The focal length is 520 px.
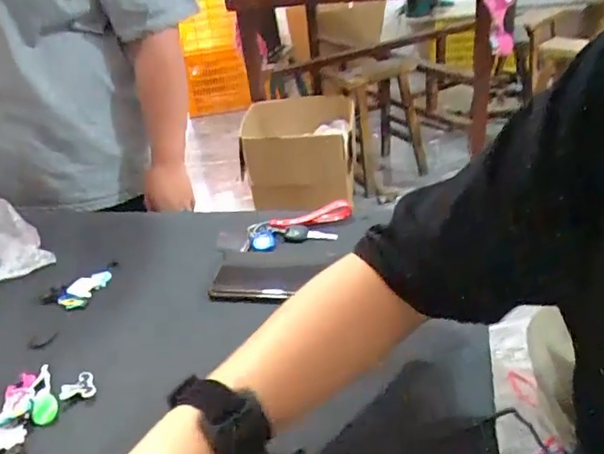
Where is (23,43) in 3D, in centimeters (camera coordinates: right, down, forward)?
(-44.5, -29.2, 83.1)

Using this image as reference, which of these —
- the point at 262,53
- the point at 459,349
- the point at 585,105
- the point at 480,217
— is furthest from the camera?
the point at 262,53

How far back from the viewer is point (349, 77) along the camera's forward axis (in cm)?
213.4

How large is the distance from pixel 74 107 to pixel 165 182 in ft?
0.651

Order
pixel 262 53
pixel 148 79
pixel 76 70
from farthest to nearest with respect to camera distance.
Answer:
pixel 262 53, pixel 148 79, pixel 76 70

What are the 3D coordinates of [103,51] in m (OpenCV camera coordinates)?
(-0.337, -0.298, 0.885)

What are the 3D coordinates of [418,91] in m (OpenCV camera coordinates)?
(0.551, -0.642, 2.463)

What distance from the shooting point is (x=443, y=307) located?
1.218 feet

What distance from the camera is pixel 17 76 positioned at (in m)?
0.852

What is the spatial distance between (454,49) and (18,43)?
7.609ft

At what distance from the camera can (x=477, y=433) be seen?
391mm

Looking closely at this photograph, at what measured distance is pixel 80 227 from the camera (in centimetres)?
65.5

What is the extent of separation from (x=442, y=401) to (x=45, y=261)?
48.3 cm

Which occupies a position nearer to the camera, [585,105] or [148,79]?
[585,105]

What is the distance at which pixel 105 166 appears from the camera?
0.938m

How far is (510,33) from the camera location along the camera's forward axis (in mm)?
1890

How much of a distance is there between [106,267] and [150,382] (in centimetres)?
20.4

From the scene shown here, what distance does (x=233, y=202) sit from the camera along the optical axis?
270.4 cm

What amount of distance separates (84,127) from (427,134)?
2.013 meters

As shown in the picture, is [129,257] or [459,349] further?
[129,257]

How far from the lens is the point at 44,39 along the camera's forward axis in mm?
850

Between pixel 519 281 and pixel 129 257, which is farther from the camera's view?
pixel 129 257
